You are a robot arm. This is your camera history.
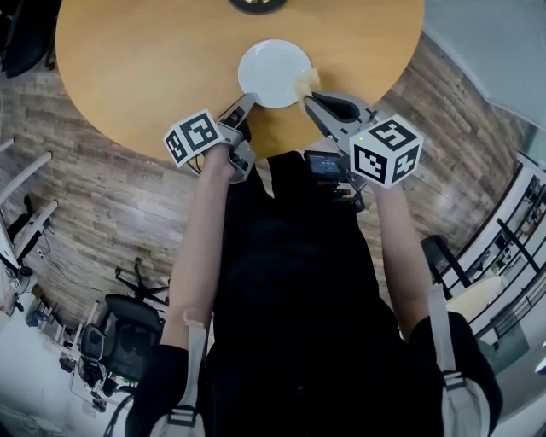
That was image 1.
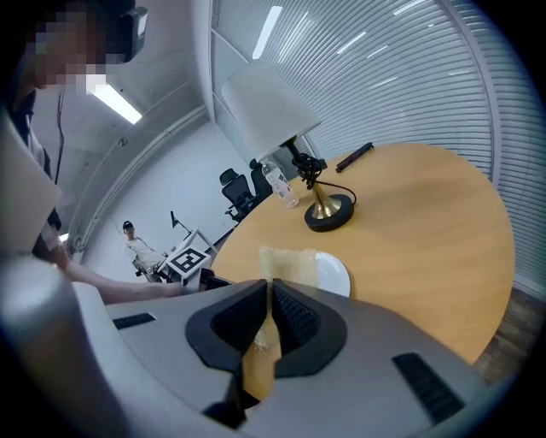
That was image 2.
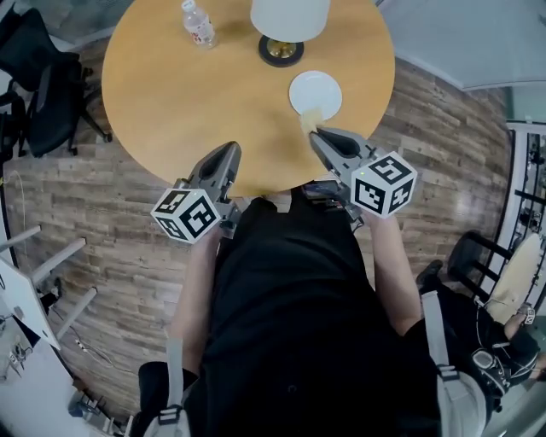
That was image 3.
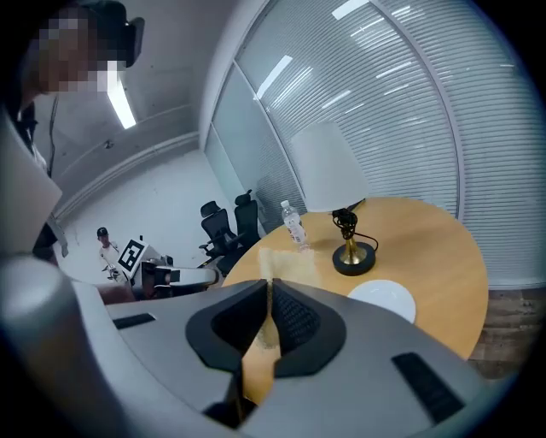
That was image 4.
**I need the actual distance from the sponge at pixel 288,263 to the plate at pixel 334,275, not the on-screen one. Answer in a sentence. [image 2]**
The estimated distance from the plate at pixel 334,275 to the sponge at pixel 288,263 is 121 mm.

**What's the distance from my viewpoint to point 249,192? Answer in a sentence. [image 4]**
Looking through the camera, point 249,192 is about 1715 mm away.

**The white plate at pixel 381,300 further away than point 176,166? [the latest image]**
no

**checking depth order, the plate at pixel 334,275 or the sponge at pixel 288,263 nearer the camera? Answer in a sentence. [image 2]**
From the camera's viewpoint, the closer of the plate at pixel 334,275 and the sponge at pixel 288,263 is the sponge.

